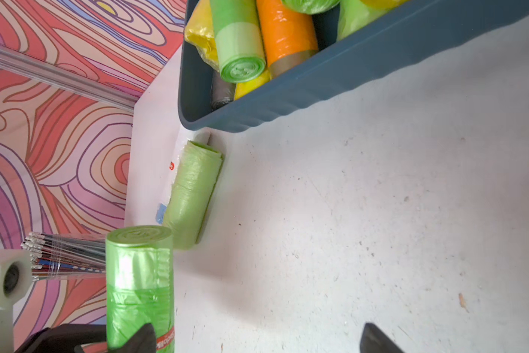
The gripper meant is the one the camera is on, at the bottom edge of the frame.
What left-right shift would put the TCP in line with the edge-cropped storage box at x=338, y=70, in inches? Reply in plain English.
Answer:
For the edge-cropped storage box at x=338, y=70: 2.0 inches right.
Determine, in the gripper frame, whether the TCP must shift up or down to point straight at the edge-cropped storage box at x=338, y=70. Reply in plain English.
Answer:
For pointing at the edge-cropped storage box at x=338, y=70, the required vertical shift in the gripper's own frame is up.
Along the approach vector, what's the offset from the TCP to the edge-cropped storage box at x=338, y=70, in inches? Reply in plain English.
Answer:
Close to 4.5 inches.
